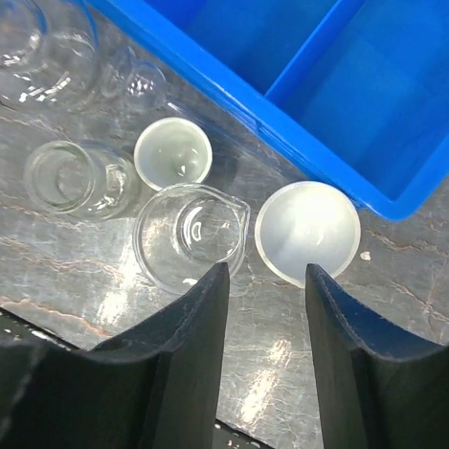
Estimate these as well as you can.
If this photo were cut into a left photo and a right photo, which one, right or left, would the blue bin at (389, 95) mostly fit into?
right
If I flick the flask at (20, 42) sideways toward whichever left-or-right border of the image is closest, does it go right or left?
left
